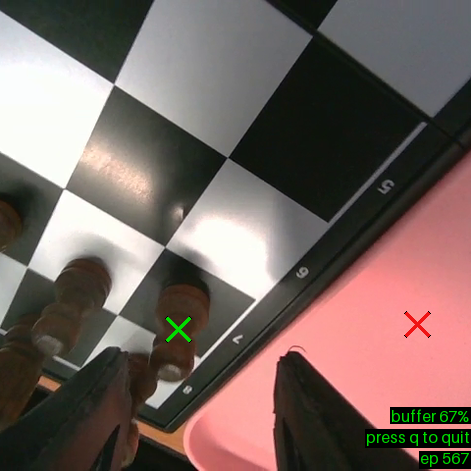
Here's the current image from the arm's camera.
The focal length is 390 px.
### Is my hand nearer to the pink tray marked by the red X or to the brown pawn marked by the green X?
the brown pawn

